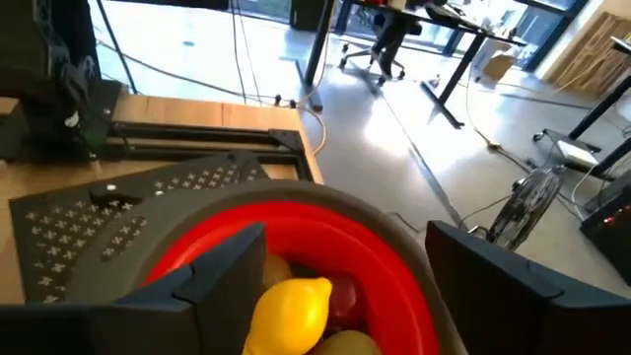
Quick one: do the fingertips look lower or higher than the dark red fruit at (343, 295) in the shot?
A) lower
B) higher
B) higher
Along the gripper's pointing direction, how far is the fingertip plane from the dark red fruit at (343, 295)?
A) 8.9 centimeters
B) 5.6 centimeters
A) 8.9 centimeters
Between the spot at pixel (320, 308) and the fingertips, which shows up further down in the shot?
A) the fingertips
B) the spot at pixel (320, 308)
B) the spot at pixel (320, 308)
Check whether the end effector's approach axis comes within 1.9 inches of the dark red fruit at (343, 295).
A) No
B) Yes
A) No
